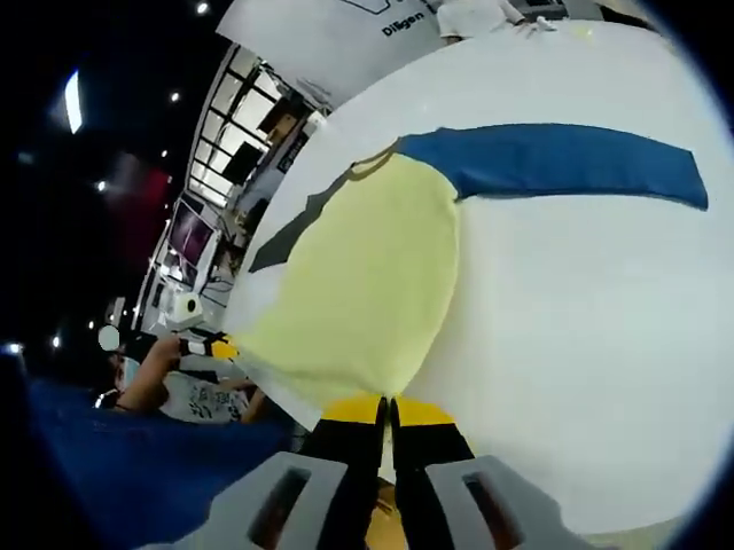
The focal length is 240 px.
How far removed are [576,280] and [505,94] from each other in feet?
1.128

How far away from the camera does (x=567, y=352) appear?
0.129 meters

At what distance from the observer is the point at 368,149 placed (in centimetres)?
47.5

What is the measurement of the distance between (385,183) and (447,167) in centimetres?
10.1

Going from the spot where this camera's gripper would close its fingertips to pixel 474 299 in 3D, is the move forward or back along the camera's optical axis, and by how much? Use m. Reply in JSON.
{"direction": "forward", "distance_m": 0.070}

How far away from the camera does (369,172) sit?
39.9cm

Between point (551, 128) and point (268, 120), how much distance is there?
4143 millimetres

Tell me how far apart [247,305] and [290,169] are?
26.84 inches

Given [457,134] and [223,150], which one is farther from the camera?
[223,150]

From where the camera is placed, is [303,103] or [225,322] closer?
[225,322]

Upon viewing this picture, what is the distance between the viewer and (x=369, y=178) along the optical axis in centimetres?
38.6

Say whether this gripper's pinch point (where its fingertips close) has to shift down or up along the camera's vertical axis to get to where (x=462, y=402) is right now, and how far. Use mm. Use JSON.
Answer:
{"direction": "down", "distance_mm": 38}

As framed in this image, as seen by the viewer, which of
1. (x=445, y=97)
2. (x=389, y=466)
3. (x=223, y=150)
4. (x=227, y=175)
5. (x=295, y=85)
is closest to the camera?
(x=389, y=466)

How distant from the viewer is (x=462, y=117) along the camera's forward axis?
1.025 feet

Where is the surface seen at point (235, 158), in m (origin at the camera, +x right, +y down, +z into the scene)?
(-1.846, -1.610, 2.392)

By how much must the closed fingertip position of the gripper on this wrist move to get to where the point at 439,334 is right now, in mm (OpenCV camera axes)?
(41, -12, 76)

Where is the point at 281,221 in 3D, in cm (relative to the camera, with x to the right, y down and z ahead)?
(-28.9, -18.4, 65.5)

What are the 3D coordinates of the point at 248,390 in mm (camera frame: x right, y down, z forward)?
(-531, 428, 807)

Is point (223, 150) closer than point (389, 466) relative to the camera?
No

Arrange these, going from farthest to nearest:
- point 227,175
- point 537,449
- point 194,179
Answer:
1. point 194,179
2. point 227,175
3. point 537,449

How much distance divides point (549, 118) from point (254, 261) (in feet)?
2.641

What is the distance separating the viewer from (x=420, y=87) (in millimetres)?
483

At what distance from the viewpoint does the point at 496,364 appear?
163 mm

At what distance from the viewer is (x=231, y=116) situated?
294.5 cm

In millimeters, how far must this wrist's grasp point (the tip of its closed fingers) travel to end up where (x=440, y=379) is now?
75

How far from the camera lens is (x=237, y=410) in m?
0.723

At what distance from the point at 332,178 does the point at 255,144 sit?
4.573 meters
